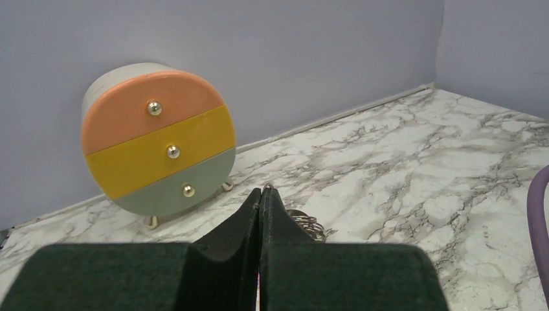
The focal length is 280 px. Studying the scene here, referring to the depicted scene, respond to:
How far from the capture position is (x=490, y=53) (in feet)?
2.321

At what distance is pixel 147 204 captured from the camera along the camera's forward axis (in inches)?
18.00

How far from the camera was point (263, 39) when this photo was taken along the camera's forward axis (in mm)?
618

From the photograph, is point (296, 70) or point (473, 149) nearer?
point (473, 149)

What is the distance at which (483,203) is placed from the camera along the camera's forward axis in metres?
0.432

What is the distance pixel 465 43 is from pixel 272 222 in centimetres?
90.2

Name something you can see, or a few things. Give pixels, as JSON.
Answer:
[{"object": "keyring", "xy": [305, 224]}]

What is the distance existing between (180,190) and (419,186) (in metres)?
0.414

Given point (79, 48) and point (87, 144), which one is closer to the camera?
point (87, 144)

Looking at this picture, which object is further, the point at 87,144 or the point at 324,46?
the point at 324,46

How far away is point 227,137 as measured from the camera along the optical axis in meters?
0.495

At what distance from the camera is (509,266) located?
1.123 ft

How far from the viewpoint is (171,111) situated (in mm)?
425

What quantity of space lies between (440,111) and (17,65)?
0.885m

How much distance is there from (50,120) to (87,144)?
0.769 ft

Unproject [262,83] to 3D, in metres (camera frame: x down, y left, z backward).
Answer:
(-0.178, 0.034, -0.665)

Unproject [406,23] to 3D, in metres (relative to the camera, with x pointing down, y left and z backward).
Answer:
(-0.364, -0.349, -0.747)

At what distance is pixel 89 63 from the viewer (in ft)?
1.686
